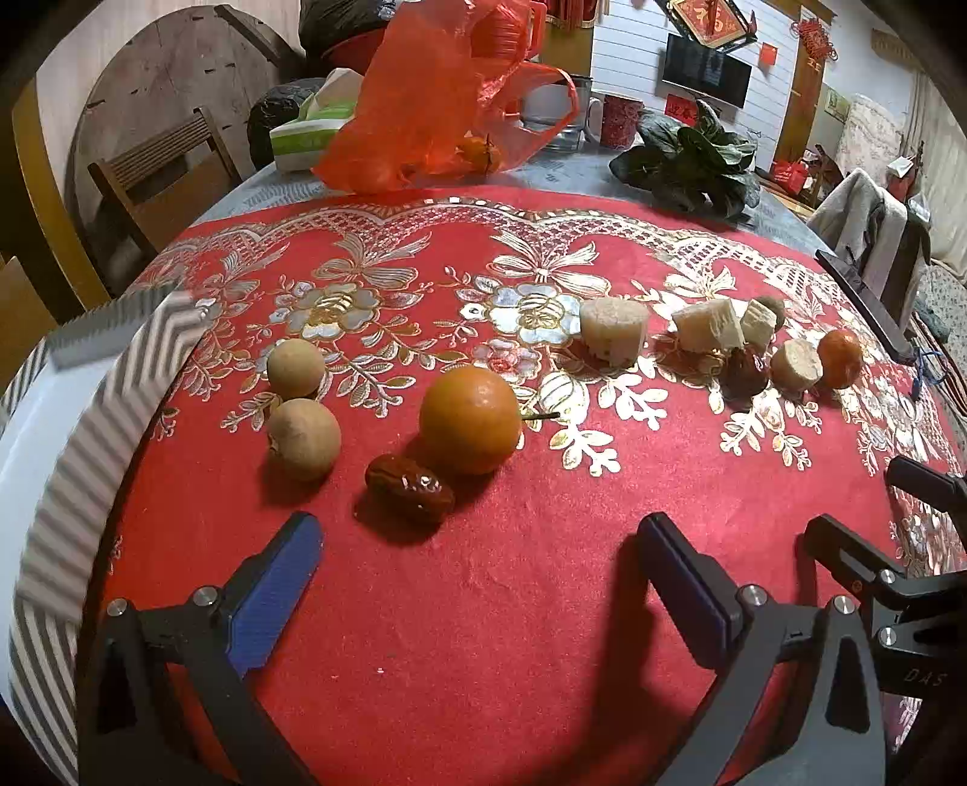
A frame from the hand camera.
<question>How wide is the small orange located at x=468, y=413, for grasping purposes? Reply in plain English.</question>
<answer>It measures about 0.031 m.</answer>
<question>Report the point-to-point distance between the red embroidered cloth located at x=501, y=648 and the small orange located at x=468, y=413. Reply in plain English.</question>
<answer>Roughly 0.070 m in a straight line.</answer>
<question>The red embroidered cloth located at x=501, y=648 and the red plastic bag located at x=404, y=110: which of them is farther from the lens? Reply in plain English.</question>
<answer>The red plastic bag is farther.</answer>
